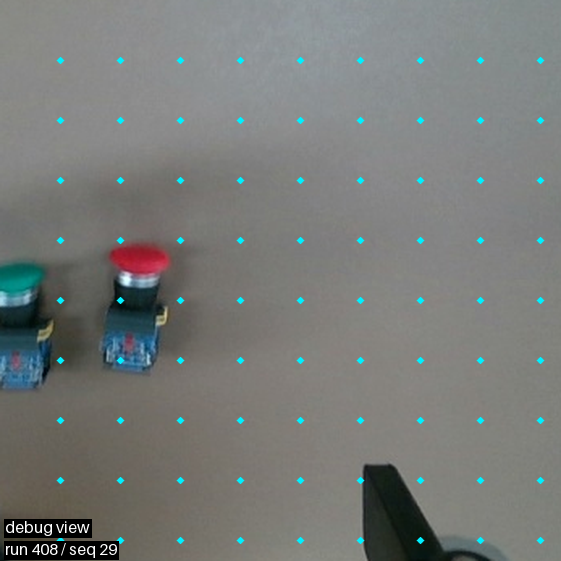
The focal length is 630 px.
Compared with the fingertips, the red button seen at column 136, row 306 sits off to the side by 4.0 centimetres to the left.
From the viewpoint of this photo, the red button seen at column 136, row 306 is 40.1 centimetres away.
